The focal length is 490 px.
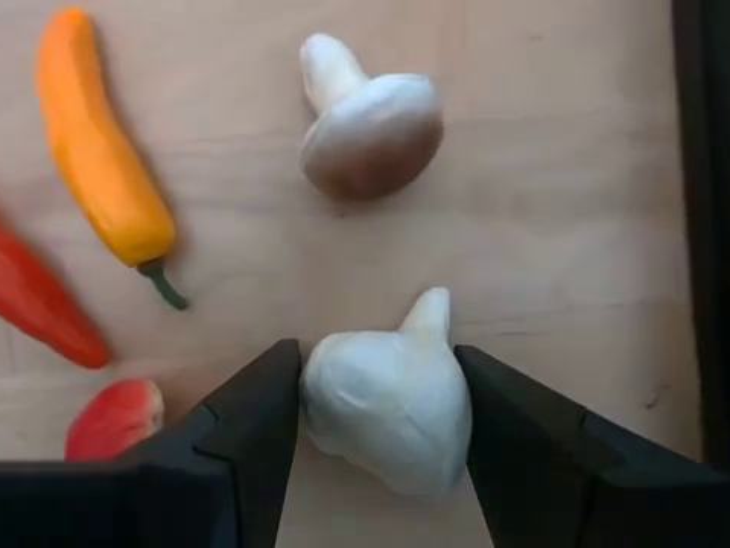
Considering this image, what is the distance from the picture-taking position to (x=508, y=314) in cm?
11.3

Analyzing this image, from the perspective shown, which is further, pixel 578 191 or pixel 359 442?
pixel 578 191

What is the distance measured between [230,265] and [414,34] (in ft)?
0.21

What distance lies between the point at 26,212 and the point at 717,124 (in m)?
0.15

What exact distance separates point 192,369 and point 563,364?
84 millimetres

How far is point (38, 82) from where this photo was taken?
0.308ft

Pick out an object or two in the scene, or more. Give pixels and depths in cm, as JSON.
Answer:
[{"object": "orange pepper", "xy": [102, 157], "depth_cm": 9.2}, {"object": "white garlic bulb", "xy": [388, 399], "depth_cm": 8.8}, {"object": "mushroom", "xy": [367, 125], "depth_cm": 8.4}]

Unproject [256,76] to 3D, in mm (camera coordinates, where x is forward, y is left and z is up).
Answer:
(106, 24, 43)

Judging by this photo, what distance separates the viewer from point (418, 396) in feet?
0.29

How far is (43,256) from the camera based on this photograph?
0.339 ft

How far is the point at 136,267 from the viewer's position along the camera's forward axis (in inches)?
3.85

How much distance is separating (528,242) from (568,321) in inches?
0.80

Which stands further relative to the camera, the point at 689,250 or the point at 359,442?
the point at 689,250

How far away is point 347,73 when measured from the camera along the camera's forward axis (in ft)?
0.31

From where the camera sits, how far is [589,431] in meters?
0.07

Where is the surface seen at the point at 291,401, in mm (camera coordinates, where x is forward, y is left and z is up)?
(88, 13, -23)

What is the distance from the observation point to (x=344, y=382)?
9.0 cm

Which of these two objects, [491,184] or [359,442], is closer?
[359,442]
